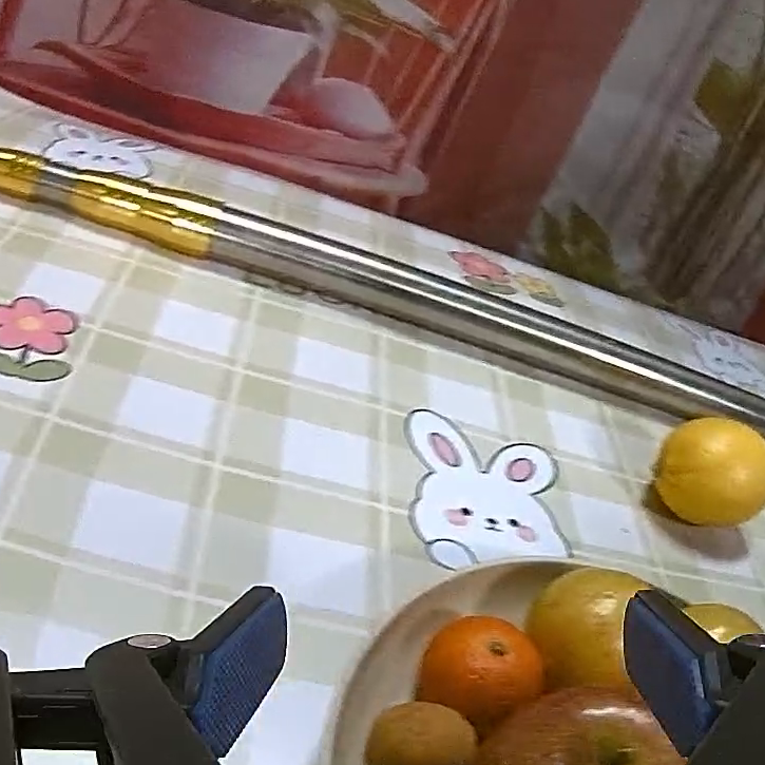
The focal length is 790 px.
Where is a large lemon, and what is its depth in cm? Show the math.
Pixel: (714, 473)
Opposite edges: (708, 526), (722, 419)
Size in the image = √((722 - 708)² + (526 - 419)²) = 108 px
Real size ≈ 5.2 cm
Distance = focal length × real size / size in the image = 790 × 5.2 / 108 = 38.0 cm
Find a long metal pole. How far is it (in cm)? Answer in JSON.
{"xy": [192, 226], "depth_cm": 37.6}
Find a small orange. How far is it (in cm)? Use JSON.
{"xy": [479, 664], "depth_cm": 22.1}
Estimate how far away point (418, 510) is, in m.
0.311
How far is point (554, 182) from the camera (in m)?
0.740
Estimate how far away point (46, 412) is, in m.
0.267
